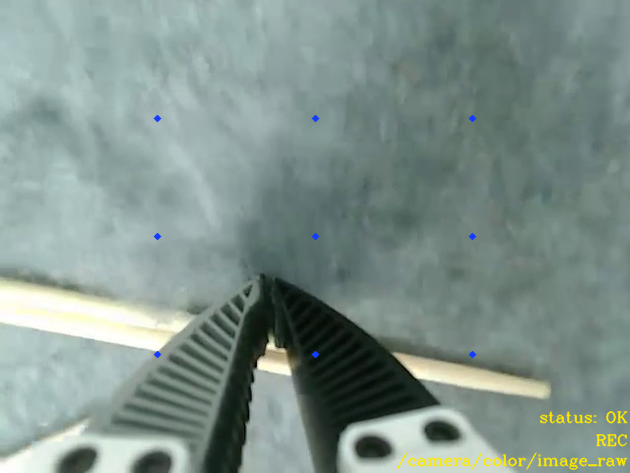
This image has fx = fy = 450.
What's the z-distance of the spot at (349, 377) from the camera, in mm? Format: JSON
{"estimate_mm": 92}
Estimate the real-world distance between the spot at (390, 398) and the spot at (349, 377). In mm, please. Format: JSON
{"estimate_mm": 10}
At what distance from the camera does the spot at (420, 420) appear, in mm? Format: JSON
{"estimate_mm": 76}
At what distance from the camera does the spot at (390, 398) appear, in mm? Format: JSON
{"estimate_mm": 86}
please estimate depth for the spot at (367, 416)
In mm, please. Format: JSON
{"estimate_mm": 83}
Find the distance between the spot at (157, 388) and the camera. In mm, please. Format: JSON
{"estimate_mm": 88}
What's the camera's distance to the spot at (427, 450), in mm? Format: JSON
{"estimate_mm": 71}
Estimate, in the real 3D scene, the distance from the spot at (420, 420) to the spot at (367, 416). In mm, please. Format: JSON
{"estimate_mm": 11}
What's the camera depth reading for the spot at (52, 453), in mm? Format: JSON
{"estimate_mm": 72}
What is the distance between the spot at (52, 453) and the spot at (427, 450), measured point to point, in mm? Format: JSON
{"estimate_mm": 60}
